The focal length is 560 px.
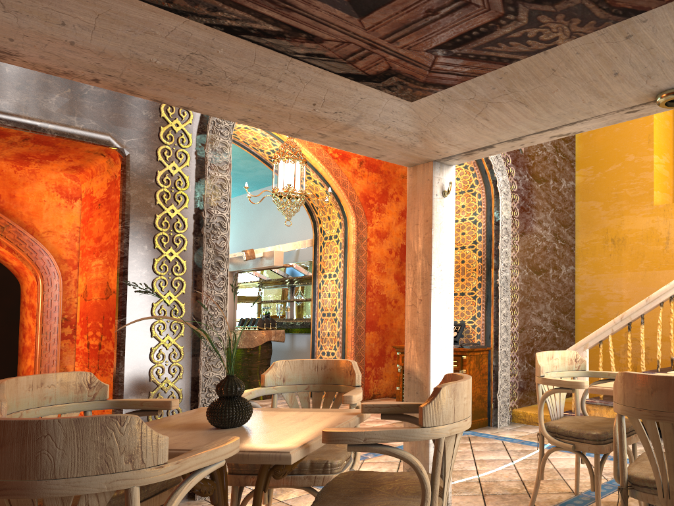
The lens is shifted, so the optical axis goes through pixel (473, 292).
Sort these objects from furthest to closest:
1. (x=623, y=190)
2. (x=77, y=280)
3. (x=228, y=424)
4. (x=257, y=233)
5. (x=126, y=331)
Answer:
(x=257, y=233) > (x=623, y=190) > (x=77, y=280) > (x=126, y=331) > (x=228, y=424)

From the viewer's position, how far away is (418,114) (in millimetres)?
3020

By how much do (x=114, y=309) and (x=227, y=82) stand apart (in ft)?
8.56

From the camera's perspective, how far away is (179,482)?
2.95m

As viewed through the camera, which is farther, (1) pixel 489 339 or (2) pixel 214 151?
(1) pixel 489 339

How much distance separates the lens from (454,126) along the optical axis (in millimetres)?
3081

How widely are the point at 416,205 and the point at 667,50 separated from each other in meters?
1.93

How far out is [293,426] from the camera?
8.46 feet

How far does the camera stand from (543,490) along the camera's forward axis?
4.66m

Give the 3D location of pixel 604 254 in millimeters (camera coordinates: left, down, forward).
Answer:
(-2031, -594, 8643)

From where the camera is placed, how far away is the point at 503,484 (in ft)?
15.8

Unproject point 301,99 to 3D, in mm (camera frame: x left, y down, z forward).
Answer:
(836, -926, 2687)

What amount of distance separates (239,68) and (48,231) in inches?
222

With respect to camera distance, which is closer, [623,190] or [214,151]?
[214,151]

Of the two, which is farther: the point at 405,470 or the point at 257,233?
the point at 257,233

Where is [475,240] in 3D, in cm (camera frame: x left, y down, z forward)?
(-3, -72, 767)

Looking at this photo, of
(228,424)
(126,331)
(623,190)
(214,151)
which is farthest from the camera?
(623,190)

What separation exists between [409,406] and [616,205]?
6.49 m

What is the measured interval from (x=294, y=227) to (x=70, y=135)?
8011 mm

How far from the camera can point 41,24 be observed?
196 cm

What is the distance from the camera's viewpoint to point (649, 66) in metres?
2.35

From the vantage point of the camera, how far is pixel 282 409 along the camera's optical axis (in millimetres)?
3065

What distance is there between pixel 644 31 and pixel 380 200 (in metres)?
8.31
